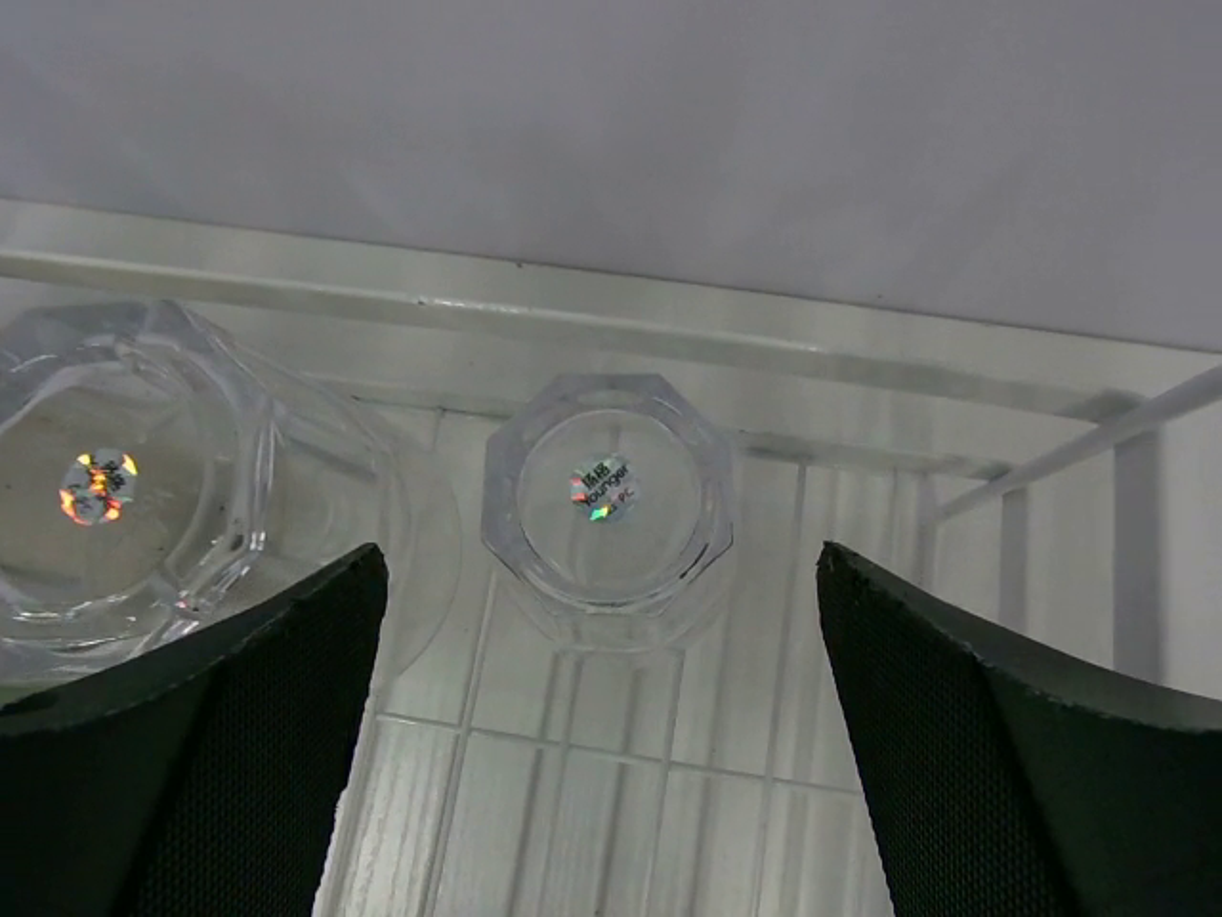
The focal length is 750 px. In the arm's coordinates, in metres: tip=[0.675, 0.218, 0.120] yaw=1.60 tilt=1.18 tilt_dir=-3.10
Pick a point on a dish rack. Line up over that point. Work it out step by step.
Dish rack: at (1012, 467)
Where the gripper would land: (597, 564)
Error right in the picture ≈ 0.137 m
Error up in the picture ≈ 0.048 m
Picture right, in the arm's axes = (cos(yaw), sin(yaw)) = (cos(1.60), sin(1.60)) = (-0.029, 1.000)
Picture up, in the arm's axes = (-sin(yaw), cos(yaw)) = (-1.000, -0.029)
Move = error right · picture right + error up · picture up = 0.137 · (-0.029, 1.000) + 0.048 · (-1.000, -0.029) = (-0.052, 0.136) m
New position = tip + move = (0.675, 0.218) + (-0.052, 0.136) = (0.623, 0.354) m
Distance to move = √((-0.052)² + 0.136²) = 0.146 m
Lined up already (within 0.02 m)? 0.146 ≥ 0.02, so no
